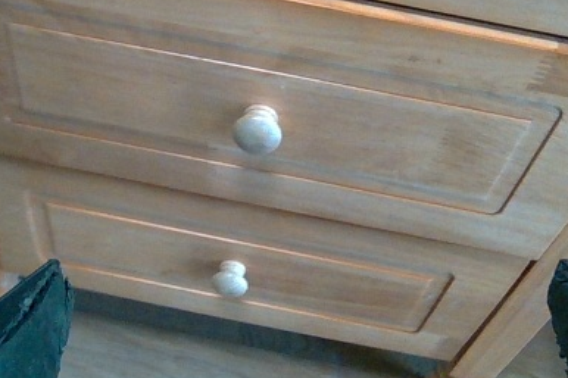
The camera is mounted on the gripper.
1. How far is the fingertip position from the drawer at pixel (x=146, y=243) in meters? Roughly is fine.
0.31
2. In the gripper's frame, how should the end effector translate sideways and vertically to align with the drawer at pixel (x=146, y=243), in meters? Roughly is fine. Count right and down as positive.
[-0.08, 0.19]
